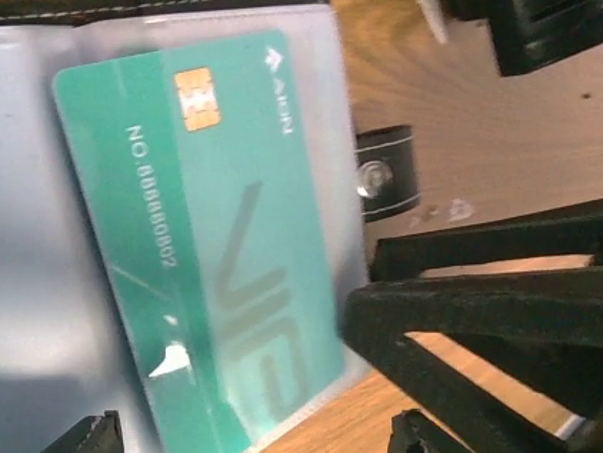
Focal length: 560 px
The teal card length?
approx. 85 millimetres
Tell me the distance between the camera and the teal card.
approx. 105 millimetres
